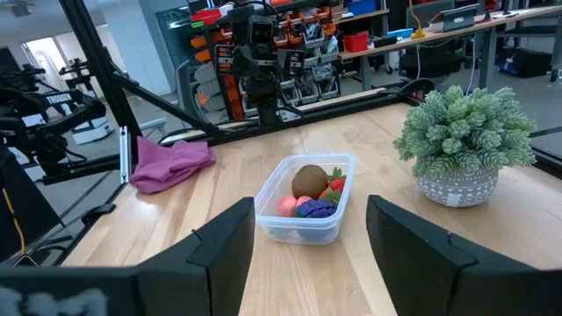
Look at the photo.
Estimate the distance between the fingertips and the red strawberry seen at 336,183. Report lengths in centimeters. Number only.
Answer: 32.4
